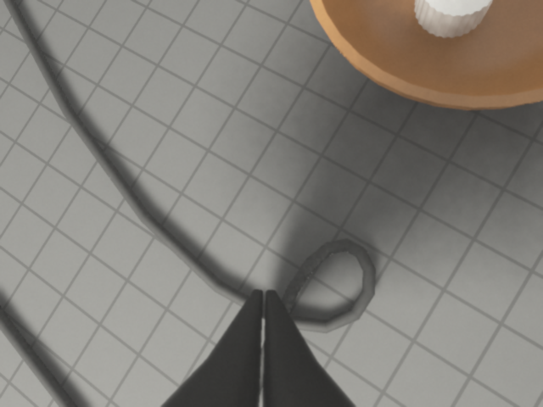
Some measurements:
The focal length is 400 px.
How far off is pixel 220,282 from whoever took this picture?
A) 0.060 m B) 0.090 m C) 0.041 m D) 0.133 m
D

What distance separates pixel 327,201 from pixel 307,71?
A) 0.095 m B) 0.191 m C) 0.023 m D) 0.047 m
D

What's the z-distance of pixel 327,201 from the camera?
A) 0.090 m B) 0.134 m
B

